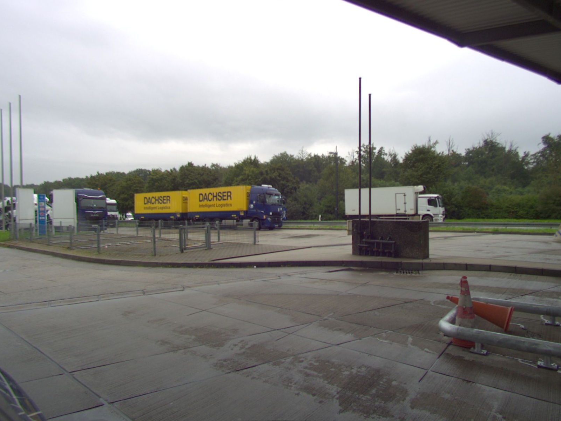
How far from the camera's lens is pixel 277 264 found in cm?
953

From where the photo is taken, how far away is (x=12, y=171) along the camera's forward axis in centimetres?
2700

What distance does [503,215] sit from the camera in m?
38.7

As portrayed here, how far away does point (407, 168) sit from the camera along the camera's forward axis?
4480 cm

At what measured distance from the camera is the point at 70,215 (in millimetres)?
22966

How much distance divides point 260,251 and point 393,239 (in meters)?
4.69

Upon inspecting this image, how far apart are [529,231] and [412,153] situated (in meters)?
25.2

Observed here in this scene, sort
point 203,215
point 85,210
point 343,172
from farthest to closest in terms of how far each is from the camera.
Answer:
1. point 343,172
2. point 203,215
3. point 85,210

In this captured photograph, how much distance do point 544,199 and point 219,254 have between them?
1509 inches

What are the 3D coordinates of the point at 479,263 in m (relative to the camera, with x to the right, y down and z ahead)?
(4.88, 1.27, 8.57)

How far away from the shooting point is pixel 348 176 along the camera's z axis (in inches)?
1910

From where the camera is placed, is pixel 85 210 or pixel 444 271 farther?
pixel 85 210

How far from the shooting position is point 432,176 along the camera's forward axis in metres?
41.7

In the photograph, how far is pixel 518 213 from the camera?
38.2 meters

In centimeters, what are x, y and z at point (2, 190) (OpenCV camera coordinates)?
(-2251, -156, 2854)

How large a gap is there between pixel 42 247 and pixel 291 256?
11502mm

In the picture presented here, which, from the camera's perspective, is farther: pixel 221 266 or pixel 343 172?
pixel 343 172

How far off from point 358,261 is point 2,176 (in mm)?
31339

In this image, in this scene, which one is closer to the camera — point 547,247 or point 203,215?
point 547,247

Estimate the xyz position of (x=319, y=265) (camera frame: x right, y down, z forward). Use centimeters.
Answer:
(107, 146, 951)

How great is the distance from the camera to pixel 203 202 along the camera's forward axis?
1365 inches

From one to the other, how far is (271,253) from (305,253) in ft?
3.64

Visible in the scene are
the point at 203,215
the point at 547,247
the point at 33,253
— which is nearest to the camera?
the point at 547,247
